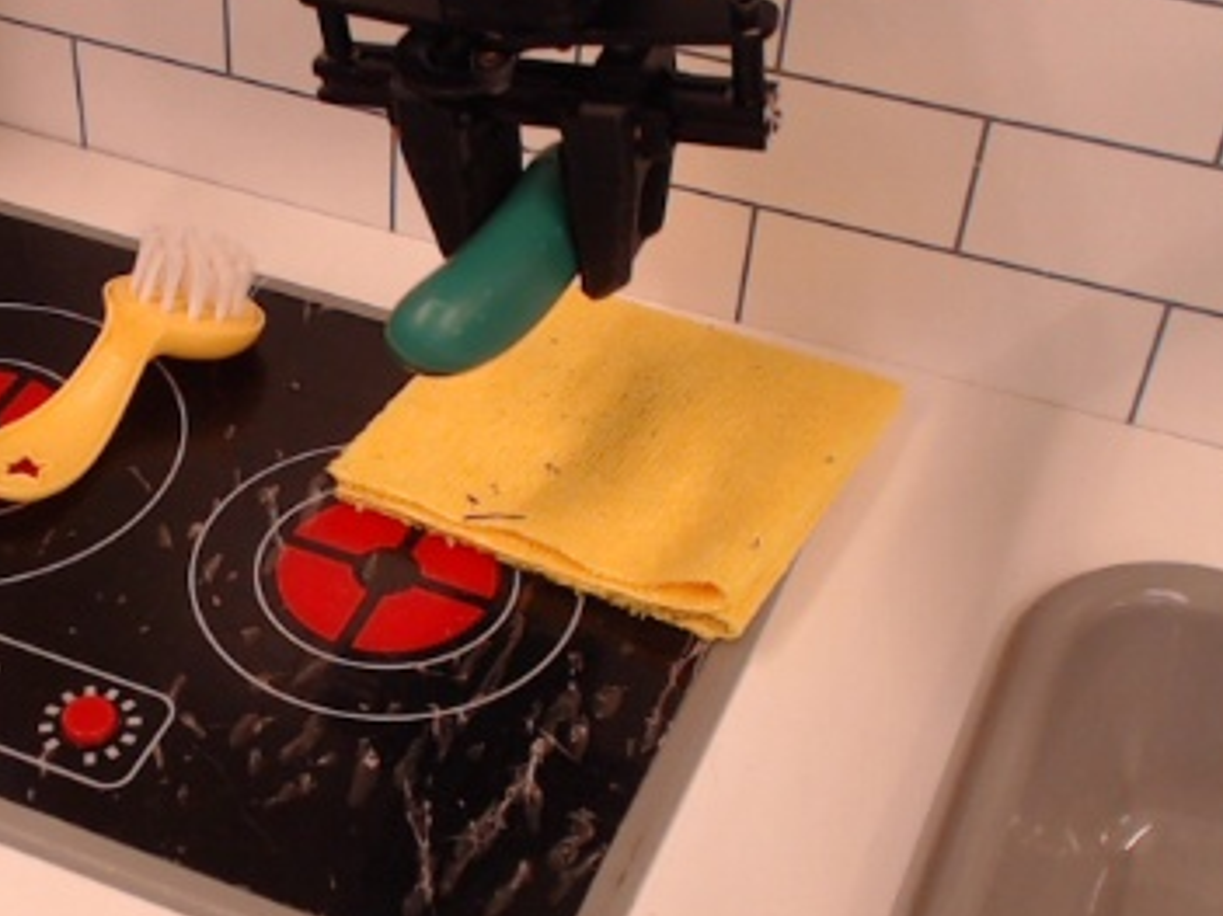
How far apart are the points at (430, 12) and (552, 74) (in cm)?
2.9
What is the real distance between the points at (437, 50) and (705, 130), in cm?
5.9
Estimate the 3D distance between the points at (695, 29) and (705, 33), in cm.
0.3
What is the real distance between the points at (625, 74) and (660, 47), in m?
0.013
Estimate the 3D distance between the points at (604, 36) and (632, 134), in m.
0.021
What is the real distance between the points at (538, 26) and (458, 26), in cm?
1.8
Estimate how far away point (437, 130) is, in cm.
44.8
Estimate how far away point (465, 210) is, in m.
0.462
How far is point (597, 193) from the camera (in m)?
0.441
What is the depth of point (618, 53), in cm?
43.1
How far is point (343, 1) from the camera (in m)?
0.444
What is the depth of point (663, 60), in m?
0.431
